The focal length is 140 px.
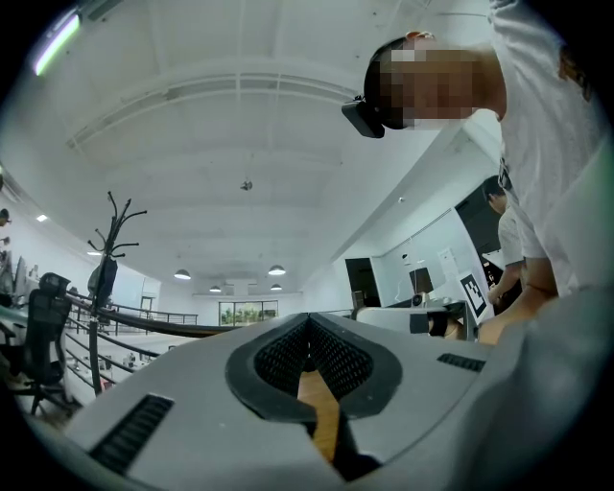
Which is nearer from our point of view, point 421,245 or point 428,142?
point 428,142

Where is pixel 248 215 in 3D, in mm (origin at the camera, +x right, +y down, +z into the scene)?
(-1856, -980, 4320)

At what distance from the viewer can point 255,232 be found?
510.3 centimetres

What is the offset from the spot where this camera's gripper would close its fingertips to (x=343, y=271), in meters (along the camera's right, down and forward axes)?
(1.186, 0.798, 4.596)

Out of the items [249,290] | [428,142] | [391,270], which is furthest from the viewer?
[249,290]

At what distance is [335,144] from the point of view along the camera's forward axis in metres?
2.760

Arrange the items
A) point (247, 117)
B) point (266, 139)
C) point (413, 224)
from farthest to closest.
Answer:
point (413, 224) → point (266, 139) → point (247, 117)

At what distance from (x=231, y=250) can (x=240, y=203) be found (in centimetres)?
271.6

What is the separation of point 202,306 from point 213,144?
27.548 feet

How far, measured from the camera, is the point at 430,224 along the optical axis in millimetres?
3324

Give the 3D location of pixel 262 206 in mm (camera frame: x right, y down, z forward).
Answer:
(-1353, -1181, 4113)

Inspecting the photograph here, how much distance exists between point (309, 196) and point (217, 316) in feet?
26.467

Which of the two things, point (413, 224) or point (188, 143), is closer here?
point (188, 143)

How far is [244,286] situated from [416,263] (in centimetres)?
771.0

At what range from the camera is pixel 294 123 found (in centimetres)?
224.6

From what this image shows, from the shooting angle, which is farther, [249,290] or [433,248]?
[249,290]

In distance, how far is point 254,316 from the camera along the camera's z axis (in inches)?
286.36

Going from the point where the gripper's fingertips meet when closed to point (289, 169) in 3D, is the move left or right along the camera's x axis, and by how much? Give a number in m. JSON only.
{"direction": "left", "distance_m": 0.451}

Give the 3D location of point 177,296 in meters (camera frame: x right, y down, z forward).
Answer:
(-6.603, 2.550, 5.623)

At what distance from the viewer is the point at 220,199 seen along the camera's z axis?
11.680 feet

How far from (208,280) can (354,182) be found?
849.2cm

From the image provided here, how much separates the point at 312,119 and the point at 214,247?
18.419 ft

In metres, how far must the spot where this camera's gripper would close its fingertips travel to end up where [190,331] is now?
1.061

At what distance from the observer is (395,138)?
5.707 feet

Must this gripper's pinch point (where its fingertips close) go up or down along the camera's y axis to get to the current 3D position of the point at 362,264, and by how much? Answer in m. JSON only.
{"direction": "down", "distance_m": 0.588}

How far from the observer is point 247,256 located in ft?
20.793

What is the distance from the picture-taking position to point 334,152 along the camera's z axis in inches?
116.06
